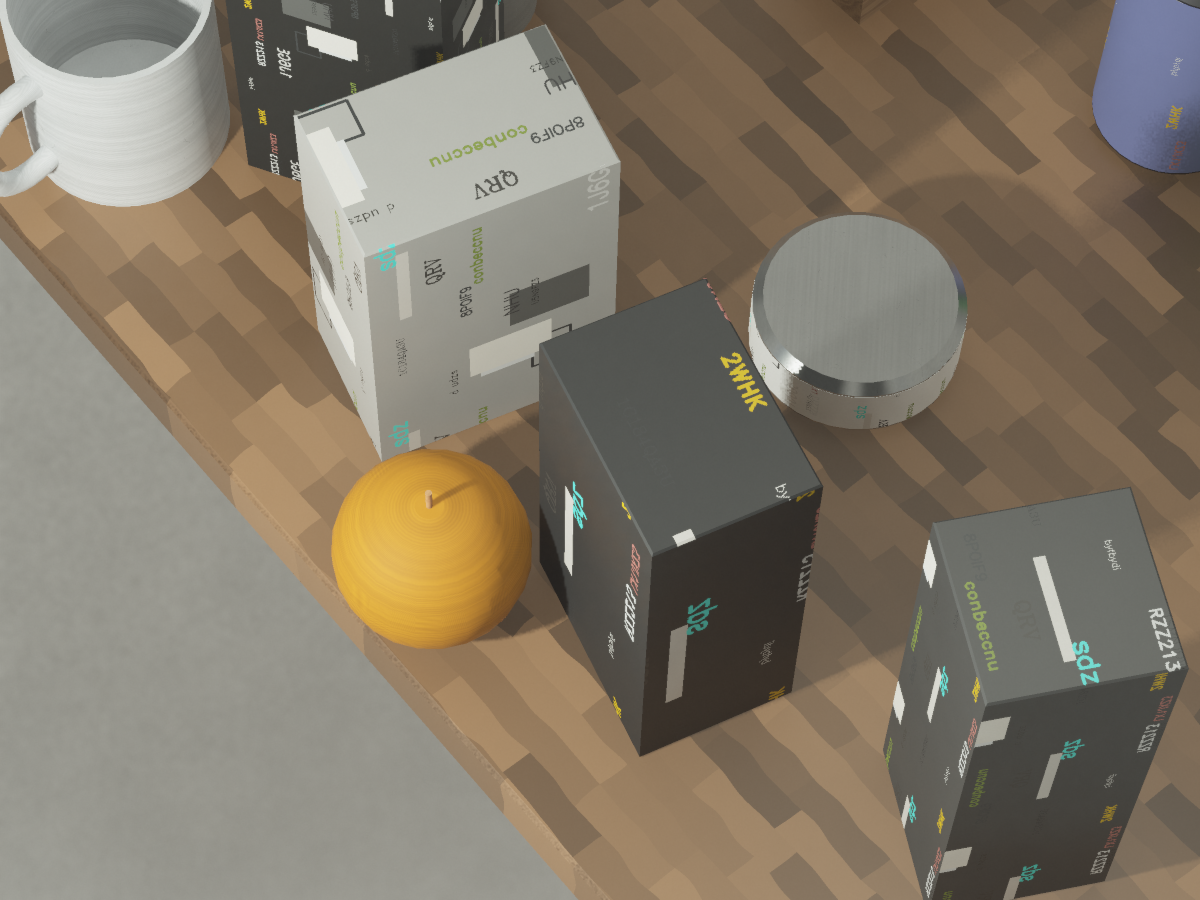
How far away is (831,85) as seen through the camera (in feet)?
4.671

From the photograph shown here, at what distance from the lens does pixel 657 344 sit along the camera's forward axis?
116.7cm

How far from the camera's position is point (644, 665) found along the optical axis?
1205 mm

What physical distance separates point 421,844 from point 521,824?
834 mm

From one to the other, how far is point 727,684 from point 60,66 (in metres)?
0.403

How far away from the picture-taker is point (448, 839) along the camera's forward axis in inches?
82.96

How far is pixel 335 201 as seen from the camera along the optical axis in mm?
1212

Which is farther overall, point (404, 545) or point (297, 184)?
point (297, 184)

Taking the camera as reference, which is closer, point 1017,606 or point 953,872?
point 1017,606

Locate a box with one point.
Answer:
(457, 234)

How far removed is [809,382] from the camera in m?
1.319

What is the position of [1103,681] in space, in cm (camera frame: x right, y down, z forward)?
(16.1, 7.4, 108.7)

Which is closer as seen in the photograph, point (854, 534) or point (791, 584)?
point (791, 584)

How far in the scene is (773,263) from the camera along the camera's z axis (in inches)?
52.76

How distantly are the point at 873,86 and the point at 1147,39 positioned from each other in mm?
135

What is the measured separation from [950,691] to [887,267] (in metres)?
0.257

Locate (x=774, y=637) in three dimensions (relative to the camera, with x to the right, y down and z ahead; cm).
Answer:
(6.4, 6.8, 123.5)

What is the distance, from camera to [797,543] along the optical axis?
117.3 cm
